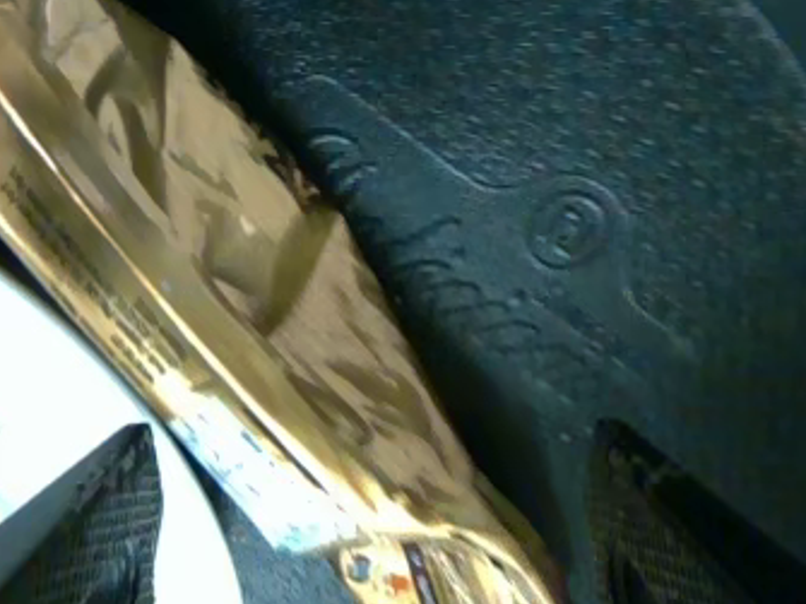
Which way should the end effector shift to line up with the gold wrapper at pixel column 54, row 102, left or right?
Left
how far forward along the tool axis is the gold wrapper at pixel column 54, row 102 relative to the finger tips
Around 21 millimeters
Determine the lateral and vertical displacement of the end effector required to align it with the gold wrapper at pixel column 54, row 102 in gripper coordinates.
Left by 39 millimeters / up by 39 millimeters
